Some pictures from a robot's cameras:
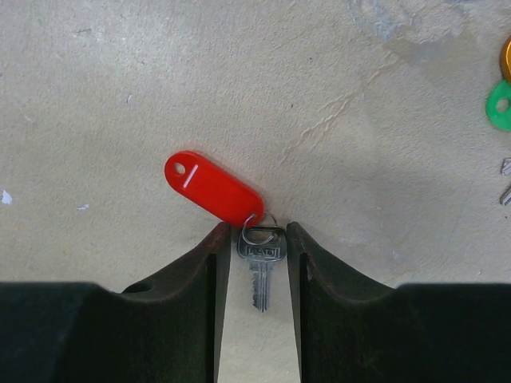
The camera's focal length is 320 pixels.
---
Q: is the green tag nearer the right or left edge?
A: right
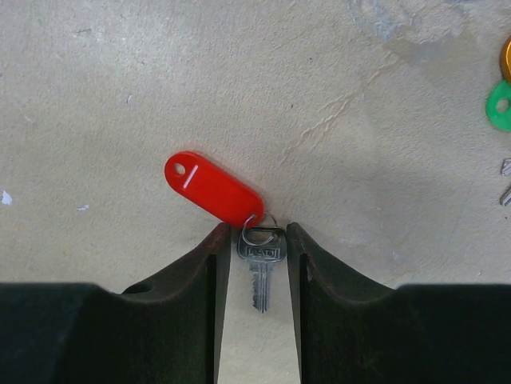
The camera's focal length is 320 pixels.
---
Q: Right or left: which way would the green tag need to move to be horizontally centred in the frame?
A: left
